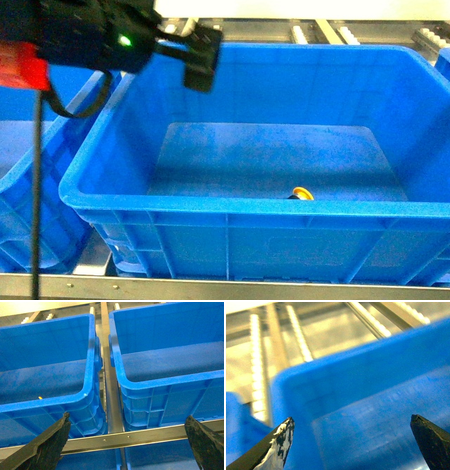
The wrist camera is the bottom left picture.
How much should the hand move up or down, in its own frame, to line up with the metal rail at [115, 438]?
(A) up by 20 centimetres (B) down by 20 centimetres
B
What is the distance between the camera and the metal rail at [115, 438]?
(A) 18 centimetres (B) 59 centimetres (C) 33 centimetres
C
